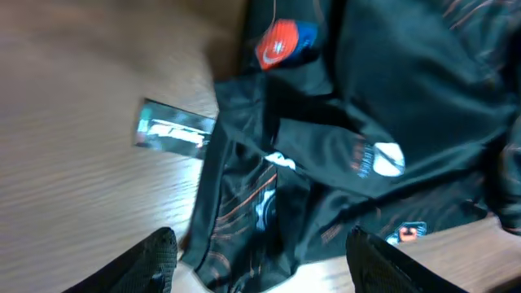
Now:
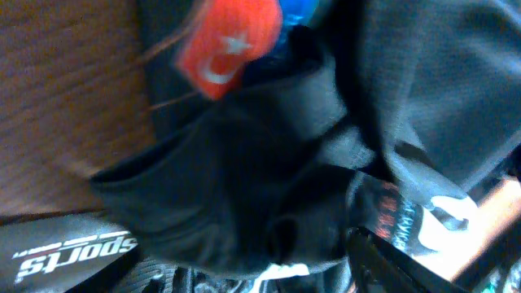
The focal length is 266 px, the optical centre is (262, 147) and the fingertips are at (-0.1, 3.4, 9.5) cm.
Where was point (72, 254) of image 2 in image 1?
[173, 131]
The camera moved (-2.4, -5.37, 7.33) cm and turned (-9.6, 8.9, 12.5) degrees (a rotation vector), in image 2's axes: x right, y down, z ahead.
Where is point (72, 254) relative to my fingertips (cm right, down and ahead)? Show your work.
In image 1: (173, 131)
Lens distortion: small
Without the rotation = (173, 131) rotated by (9.6, -8.9, -12.5) degrees = (115, 109)
Shift in y = 109 - 254 = -145 px
Pixels from centre = 109 - 147 = -38 px
Depth = (focal length * move down - pixels from centre * move ahead) / shift = (266 * (-5.37) - (-38) * 7.33) / (-145) = (-1428.42 - (-278.54)) / (-145) = -1149.88 / (-145) = 7.9 cm
Right of the camera ~ -5.8 cm
Down from the camera ~ 3.3 cm
Offset = (right, down, depth) - fingertips = (-5.8, 3.3, 7.9) - (-0.1, 3.4, 9.5) = (-5.7, -0.1, -1.6) cm
Between the fingers? no
